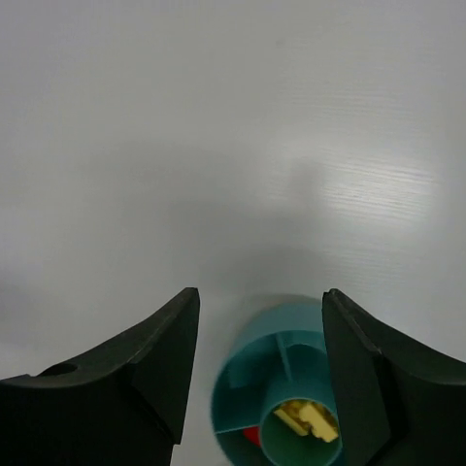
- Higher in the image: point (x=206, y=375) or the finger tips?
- In the image, the finger tips appear higher than point (x=206, y=375).
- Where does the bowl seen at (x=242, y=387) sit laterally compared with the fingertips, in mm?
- Around 21mm left.
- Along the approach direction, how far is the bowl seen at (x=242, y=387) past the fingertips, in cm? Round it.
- The bowl seen at (x=242, y=387): 5cm.
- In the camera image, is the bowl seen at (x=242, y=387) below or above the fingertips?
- In the camera image, the bowl seen at (x=242, y=387) is below the fingertips.
